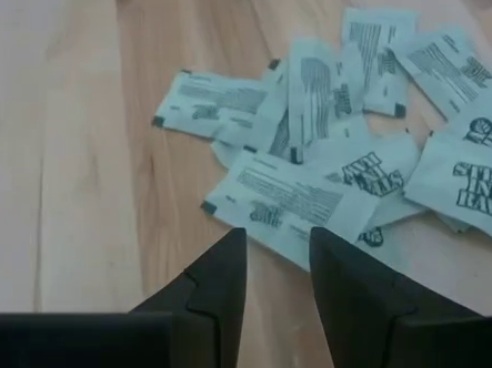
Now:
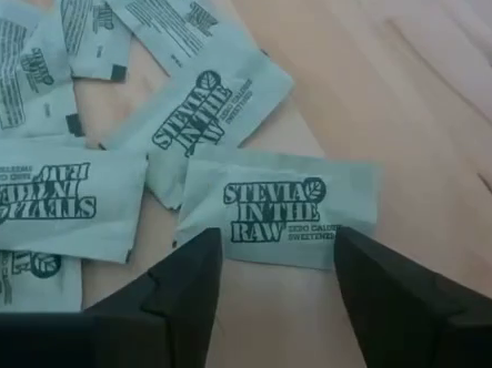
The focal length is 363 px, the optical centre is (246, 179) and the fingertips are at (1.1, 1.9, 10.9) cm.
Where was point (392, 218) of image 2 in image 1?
out of view
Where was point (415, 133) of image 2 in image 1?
out of view
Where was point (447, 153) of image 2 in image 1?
out of view
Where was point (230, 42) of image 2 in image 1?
out of view
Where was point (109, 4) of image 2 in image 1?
[393, 53]
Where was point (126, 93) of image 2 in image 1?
[405, 128]
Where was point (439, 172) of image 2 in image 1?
out of view
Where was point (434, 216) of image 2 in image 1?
out of view
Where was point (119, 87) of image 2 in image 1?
[399, 121]
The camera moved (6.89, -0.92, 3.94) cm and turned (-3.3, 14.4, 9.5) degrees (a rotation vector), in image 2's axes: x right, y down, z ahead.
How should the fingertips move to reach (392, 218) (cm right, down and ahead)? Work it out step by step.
Match in image 1: out of view, so can't triangulate
Estimated depth: about 12.1 cm
Right of the camera = (x - centre x) * depth / focal length = (392 - 246) * 12.1 / 363 = 4.9 cm
Down from the camera = (y - centre y) * depth / focal length = (218 - 179) * 12.1 / 363 = 1.3 cm
From the fingertips = (right, down, depth) - fingertips = (4.9, 1.3, 12.1) - (1.1, 1.9, 10.9) = (3.8, -0.6, 1.2) cm
Would the fingertips close on that exact spot? maybe
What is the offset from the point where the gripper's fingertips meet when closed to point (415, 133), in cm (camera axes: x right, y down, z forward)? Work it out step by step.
Match in image 1: out of view, so can't triangulate
Estimated depth: about 13.2 cm
Right of the camera = (x - centre x) * depth / focal length = (415 - 246) * 13.2 / 363 = 6.1 cm
Down from the camera = (y - centre y) * depth / focal length = (133 - 179) * 13.2 / 363 = -1.7 cm
From the fingertips = (right, down, depth) - fingertips = (6.1, -1.7, 13.2) - (1.1, 1.9, 10.9) = (5.0, -3.6, 2.3) cm
Would the fingertips close on that exact spot? no
